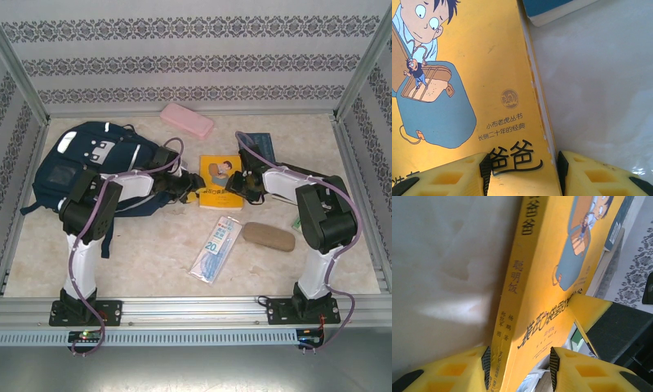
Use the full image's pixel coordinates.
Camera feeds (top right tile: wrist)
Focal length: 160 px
[INFO] pre-approach gripper alignment for the cover at x=474, y=61: left by 3 cm / up by 5 cm
